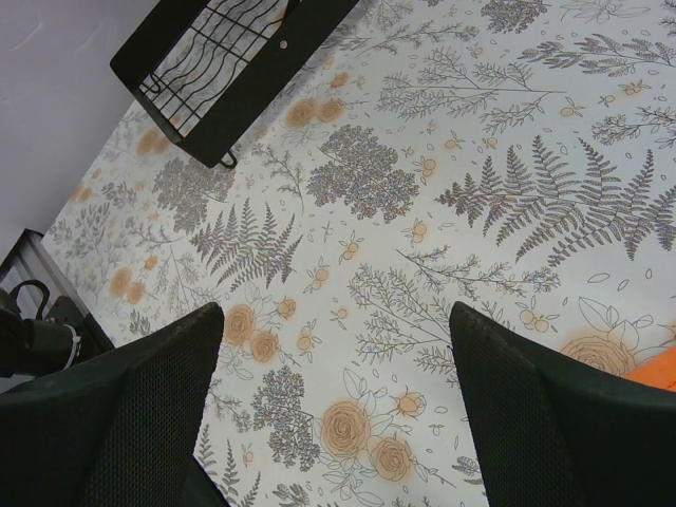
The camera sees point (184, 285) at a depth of 0.450 metres.
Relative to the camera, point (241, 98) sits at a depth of 0.437 metres.
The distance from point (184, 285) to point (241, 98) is 0.209 metres.
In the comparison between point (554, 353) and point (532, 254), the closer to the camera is point (554, 353).
